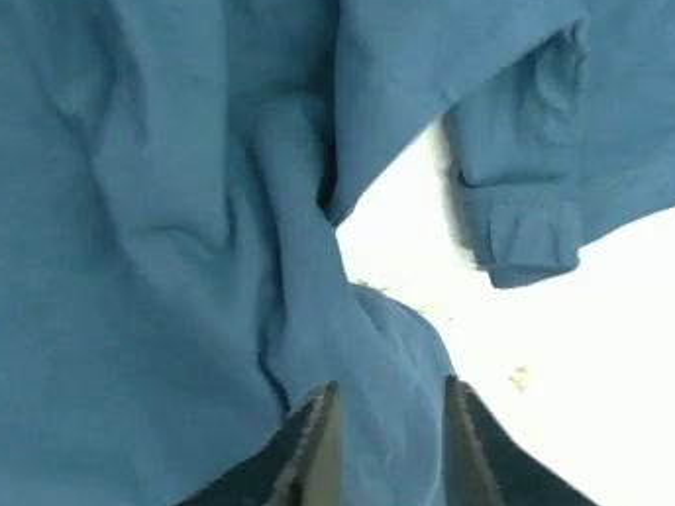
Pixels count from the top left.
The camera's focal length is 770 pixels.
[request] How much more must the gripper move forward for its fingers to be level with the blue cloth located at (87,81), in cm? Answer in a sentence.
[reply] The approach-axis offset between the TCP and the blue cloth located at (87,81) is 12.0cm.
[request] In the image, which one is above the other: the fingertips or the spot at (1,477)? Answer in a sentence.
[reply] The fingertips appear above the spot at (1,477) in the image.
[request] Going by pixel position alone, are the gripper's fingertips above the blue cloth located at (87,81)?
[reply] No.
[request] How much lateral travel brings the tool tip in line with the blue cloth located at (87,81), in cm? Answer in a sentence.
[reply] The arm's lateral step to align the jaws with the blue cloth located at (87,81) is 9.2cm to the left.
